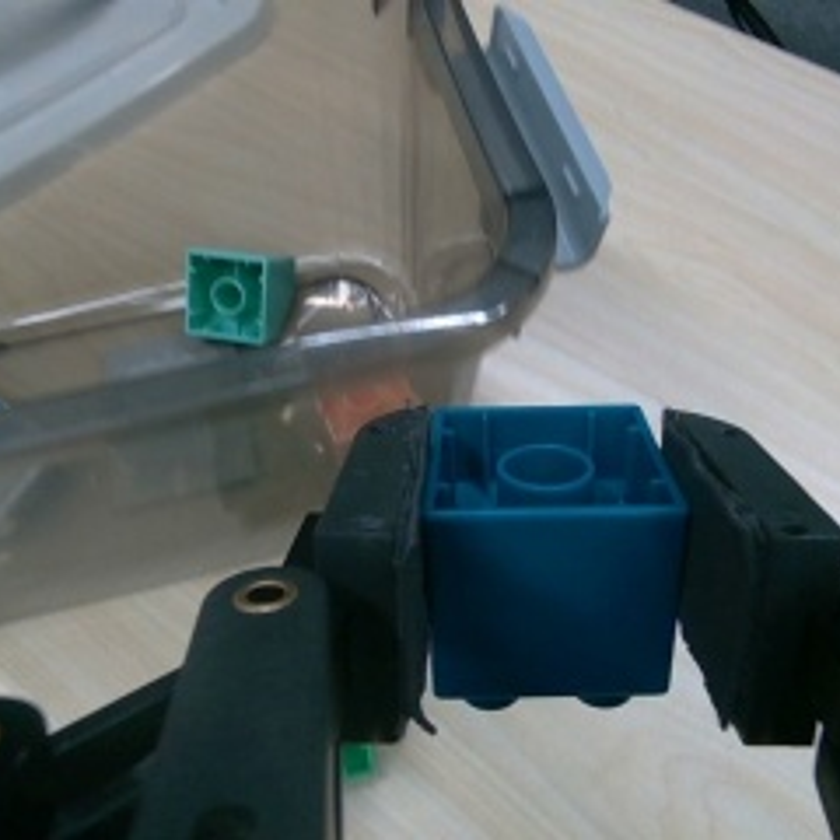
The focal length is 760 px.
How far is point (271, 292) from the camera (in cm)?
29.0
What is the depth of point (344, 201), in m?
0.342
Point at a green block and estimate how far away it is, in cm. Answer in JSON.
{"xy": [239, 285], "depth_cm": 28.4}
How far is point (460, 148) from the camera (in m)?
0.203
